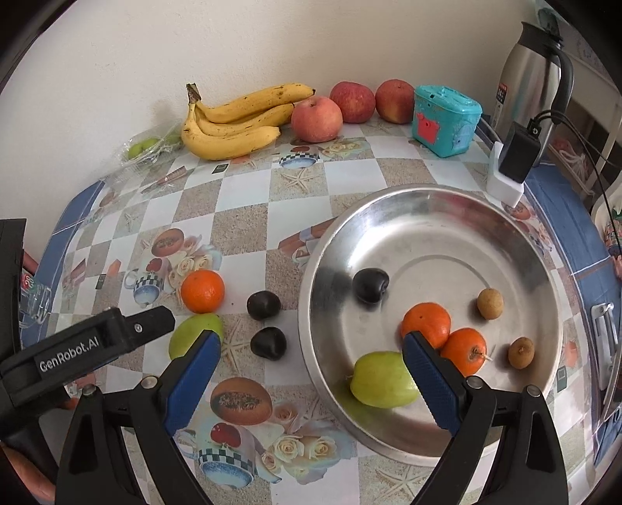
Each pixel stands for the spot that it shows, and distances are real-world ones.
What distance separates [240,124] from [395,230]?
28.7 centimetres

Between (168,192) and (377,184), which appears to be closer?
(377,184)

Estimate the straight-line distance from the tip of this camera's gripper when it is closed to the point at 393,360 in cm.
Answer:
5.5

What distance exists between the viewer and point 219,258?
230 millimetres

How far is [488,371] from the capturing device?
0.464ft

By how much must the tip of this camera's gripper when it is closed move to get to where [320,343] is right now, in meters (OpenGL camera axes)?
(0.006, -0.014, -0.025)

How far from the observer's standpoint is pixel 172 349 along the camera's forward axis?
0.511 ft

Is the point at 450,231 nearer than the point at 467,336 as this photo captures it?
No

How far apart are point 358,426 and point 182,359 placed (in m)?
0.105

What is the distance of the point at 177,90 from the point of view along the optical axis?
0.314 m

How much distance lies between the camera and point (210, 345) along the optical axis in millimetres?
100

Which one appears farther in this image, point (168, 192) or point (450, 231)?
point (168, 192)

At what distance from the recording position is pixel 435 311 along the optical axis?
0.147 m

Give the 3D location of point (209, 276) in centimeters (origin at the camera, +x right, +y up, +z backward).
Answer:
(-8.5, -0.8, -18.9)

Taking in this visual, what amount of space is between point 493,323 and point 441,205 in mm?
122

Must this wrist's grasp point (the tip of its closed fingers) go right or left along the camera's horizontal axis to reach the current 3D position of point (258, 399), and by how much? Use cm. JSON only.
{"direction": "left", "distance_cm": 4.1}

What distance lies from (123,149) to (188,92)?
0.240m

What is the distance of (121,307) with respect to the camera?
21.9 cm

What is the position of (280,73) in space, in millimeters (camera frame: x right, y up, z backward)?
(-51, 344, -318)

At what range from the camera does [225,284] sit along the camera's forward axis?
0.704 feet

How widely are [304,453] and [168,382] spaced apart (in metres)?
0.127

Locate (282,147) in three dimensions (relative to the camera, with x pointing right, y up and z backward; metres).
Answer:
(-0.041, 0.176, -0.317)

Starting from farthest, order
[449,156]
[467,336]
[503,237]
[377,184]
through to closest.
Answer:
[449,156] > [377,184] > [503,237] > [467,336]

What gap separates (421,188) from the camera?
199mm

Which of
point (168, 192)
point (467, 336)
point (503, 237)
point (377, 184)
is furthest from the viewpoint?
point (168, 192)

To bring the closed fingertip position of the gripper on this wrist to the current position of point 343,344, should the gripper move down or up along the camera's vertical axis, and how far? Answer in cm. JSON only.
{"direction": "down", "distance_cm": 2.1}

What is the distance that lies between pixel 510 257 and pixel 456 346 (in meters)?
0.124
